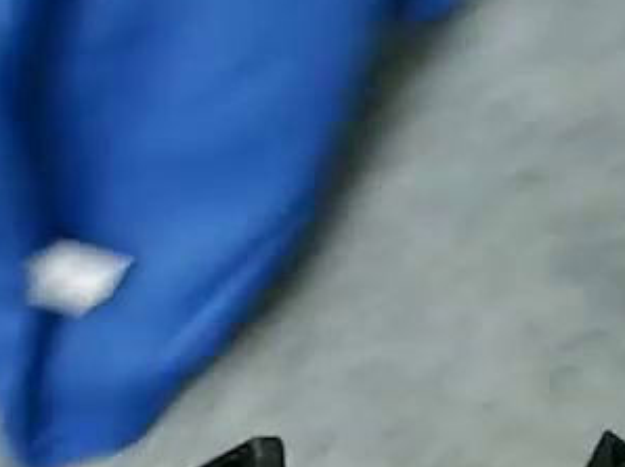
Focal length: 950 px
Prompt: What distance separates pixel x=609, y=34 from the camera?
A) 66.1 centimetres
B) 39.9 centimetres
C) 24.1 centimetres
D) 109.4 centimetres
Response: C

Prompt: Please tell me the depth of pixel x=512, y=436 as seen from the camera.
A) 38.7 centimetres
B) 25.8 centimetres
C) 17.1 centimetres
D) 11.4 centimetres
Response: B

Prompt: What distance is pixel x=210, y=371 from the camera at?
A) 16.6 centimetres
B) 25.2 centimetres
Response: B

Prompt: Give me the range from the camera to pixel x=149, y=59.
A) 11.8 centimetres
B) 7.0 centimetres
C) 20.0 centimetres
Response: C

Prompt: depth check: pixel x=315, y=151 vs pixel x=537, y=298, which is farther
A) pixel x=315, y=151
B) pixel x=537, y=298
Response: B

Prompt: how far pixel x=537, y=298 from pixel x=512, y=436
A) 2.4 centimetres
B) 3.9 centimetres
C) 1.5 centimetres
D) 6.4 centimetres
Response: B

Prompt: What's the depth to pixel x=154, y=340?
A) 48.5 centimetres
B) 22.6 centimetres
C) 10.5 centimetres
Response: B

